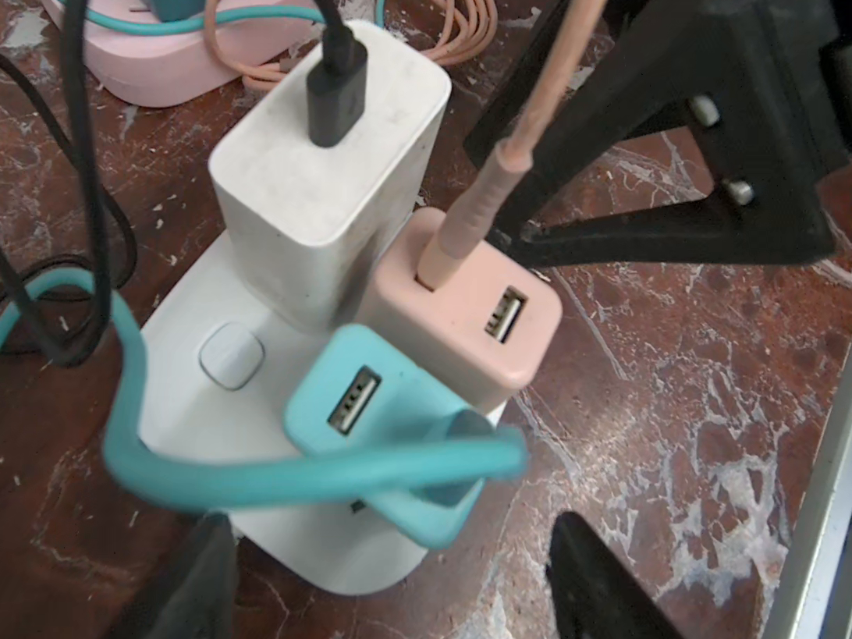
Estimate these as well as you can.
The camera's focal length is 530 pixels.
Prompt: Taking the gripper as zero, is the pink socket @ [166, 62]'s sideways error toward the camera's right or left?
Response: Left

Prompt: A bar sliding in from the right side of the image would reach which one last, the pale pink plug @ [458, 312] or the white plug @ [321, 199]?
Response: The white plug

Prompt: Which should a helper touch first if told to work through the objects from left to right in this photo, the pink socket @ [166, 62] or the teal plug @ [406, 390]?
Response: The pink socket

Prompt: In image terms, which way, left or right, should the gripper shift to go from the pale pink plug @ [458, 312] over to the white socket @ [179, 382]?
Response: Left

